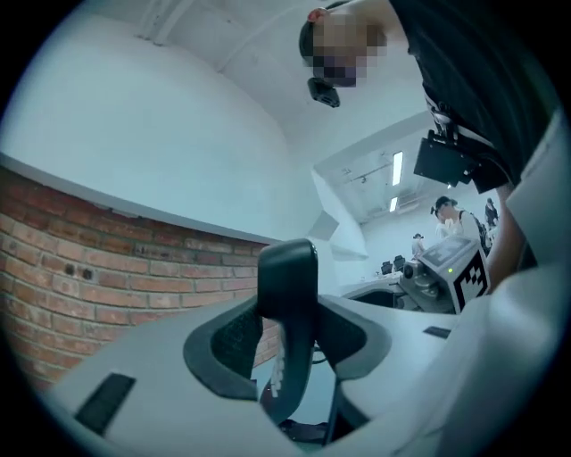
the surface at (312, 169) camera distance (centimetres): 118.2
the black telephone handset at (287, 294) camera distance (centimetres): 8.4
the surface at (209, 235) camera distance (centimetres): 58.6
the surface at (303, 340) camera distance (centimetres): 8.5
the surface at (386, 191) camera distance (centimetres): 352.8
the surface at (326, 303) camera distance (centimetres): 8.3
